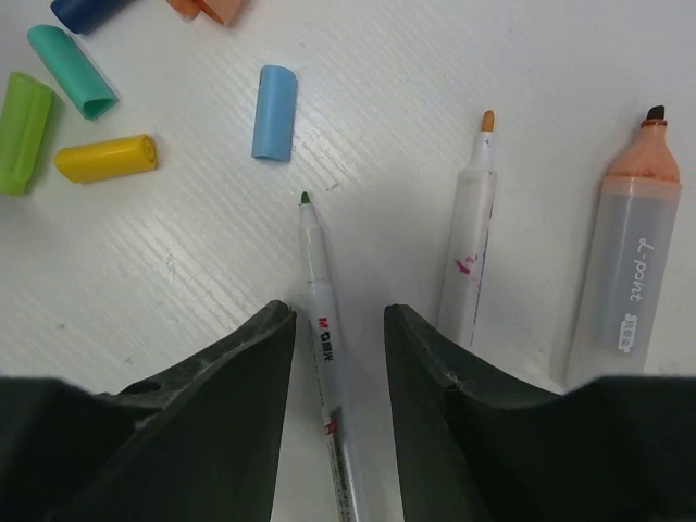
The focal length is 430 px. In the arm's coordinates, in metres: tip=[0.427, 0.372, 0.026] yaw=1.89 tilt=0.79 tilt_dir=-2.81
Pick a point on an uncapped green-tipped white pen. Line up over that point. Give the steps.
Uncapped green-tipped white pen: at (324, 294)
Going straight down, the gripper lands at: (338, 308)
Error right in the image ≈ -0.005 m
Error up in the image ≈ 0.005 m
Image right, in the arm's axes = (cos(yaw), sin(yaw)) = (cos(1.89), sin(1.89)) = (-0.314, 0.949)
Image up, in the arm's axes = (-sin(yaw), cos(yaw)) = (-0.949, -0.314)
Move = error right × image right + error up × image up = -0.005 × (-0.314, 0.949) + 0.005 × (-0.949, -0.314) = (-0.003, -0.006) m
Goal = tip + move = (0.427, 0.372) + (-0.003, -0.006) = (0.424, 0.366) m
Length of the move = √((-0.003)² + (-0.006)²) = 0.007 m
Already lined up (within 0.02 m)? 0.007 < 0.02, so yes
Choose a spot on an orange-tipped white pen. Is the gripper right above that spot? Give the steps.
Orange-tipped white pen: at (469, 239)
Going straight down, the gripper lands at: (338, 308)
Error right in the image ≈ 0.044 m
Error up in the image ≈ 0.025 m
Image right, in the arm's axes = (cos(yaw), sin(yaw)) = (cos(1.89), sin(1.89)) = (-0.314, 0.949)
Image up, in the arm's axes = (-sin(yaw), cos(yaw)) = (-0.949, -0.314)
Move = error right × image right + error up × image up = 0.044 × (-0.314, 0.949) + 0.025 × (-0.949, -0.314) = (-0.038, 0.034) m
Goal = tip + move = (0.427, 0.372) + (-0.038, 0.034) = (0.389, 0.406) m
Length of the move = √((-0.038)² + 0.034²) = 0.051 m
Lined up (within 0.02 m)? 0.051 ≥ 0.02, so no
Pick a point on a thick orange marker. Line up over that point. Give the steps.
Thick orange marker: at (637, 261)
Going straight down, the gripper lands at: (338, 308)
Error right in the image ≈ 0.100 m
Error up in the image ≈ 0.019 m
Image right, in the arm's axes = (cos(yaw), sin(yaw)) = (cos(1.89), sin(1.89)) = (-0.314, 0.949)
Image up, in the arm's axes = (-sin(yaw), cos(yaw)) = (-0.949, -0.314)
Move = error right × image right + error up × image up = 0.100 × (-0.314, 0.949) + 0.019 × (-0.949, -0.314) = (-0.049, 0.089) m
Goal = tip + move = (0.427, 0.372) + (-0.049, 0.089) = (0.378, 0.461) m
Length of the move = √((-0.049)² + 0.089²) = 0.102 m
Already lined up (within 0.02 m)? 0.102 ≥ 0.02, so no
